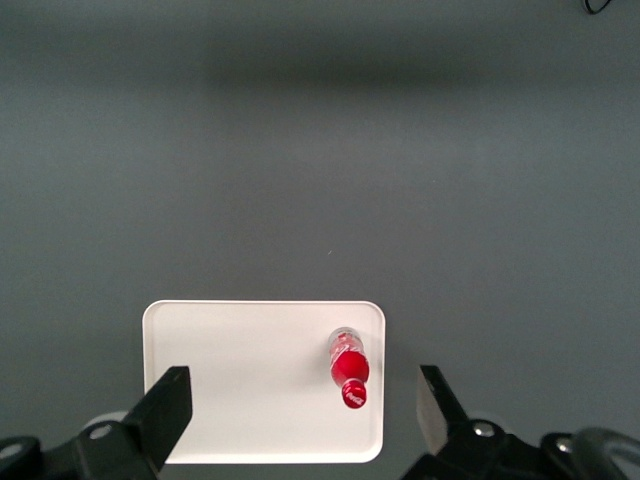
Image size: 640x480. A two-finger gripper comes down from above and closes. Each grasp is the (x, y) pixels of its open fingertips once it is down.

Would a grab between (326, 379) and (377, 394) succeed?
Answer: Yes

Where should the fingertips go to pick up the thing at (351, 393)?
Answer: [[331, 385], [372, 375]]

